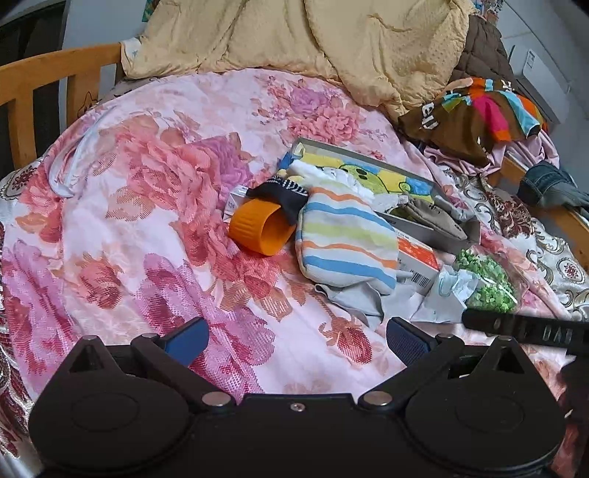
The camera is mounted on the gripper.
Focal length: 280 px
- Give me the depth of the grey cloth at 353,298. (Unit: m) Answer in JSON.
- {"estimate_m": 0.258}
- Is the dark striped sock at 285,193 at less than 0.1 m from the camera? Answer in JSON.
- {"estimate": false}
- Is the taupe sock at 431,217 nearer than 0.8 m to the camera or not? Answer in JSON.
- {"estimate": true}
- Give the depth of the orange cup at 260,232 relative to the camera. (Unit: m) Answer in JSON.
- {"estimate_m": 0.251}
